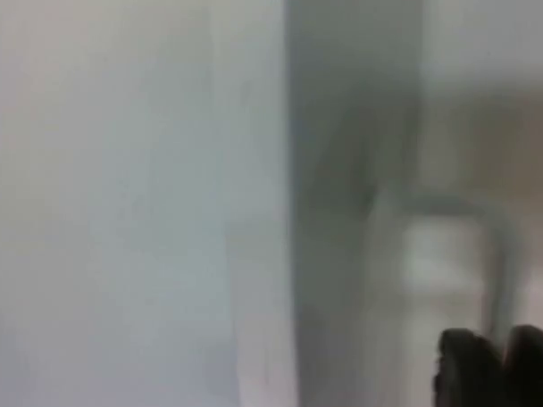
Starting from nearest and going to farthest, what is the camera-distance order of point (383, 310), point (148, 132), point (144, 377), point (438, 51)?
point (438, 51) → point (383, 310) → point (148, 132) → point (144, 377)

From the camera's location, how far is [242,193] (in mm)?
183

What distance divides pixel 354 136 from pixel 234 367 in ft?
0.331

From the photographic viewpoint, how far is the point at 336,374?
0.588 ft

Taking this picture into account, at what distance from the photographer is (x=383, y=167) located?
0.152 m

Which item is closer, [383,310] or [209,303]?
[383,310]

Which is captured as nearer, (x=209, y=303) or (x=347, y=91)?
(x=347, y=91)

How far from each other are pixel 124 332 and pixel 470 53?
176 millimetres

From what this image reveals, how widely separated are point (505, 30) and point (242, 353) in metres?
0.135

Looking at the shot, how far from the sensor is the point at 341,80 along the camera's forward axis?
0.499 ft

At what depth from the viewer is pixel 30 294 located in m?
0.252

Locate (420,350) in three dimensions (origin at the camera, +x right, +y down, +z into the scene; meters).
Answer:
(0.044, 0.043, 0.160)

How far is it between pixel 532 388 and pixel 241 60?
11.9 cm

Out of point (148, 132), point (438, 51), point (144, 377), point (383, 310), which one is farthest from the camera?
point (144, 377)

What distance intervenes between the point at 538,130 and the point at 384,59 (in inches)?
1.64

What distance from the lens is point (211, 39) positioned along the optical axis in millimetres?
175

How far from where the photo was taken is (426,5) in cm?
13.7

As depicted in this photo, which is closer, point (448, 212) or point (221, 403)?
point (448, 212)

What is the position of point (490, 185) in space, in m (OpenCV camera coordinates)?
(0.055, -0.005, 0.138)

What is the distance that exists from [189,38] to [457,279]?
111 mm

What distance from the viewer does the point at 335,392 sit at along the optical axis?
181mm

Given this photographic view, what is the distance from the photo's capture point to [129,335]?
0.233 m

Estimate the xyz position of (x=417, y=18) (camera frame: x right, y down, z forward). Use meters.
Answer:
(0.036, -0.046, 0.137)
